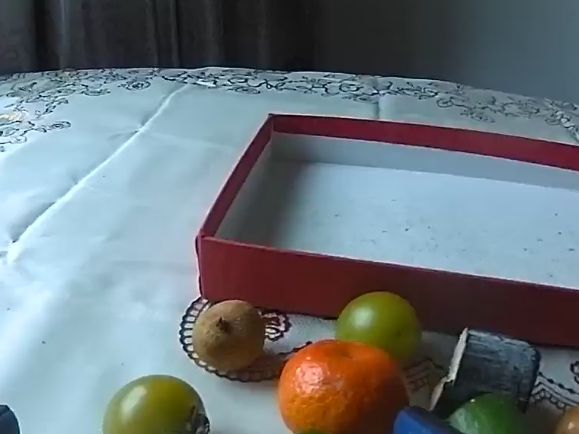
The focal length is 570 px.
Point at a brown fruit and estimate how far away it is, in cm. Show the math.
Position in the image: (229, 334)
Edges: (192, 335), (263, 335)
Apparent size = 263 - 192 = 71 px
Physical size ≈ 2.8 cm
Depth = focal length * physical size / apparent size = 570 * 2.8 / 71 = 22.5 cm
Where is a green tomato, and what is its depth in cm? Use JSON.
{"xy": [153, 427], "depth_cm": 17.4}
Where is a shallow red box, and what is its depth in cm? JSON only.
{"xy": [538, 241], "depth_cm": 30.1}
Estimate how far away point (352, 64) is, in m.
1.281
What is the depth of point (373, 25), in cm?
119.7
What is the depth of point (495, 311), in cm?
22.3
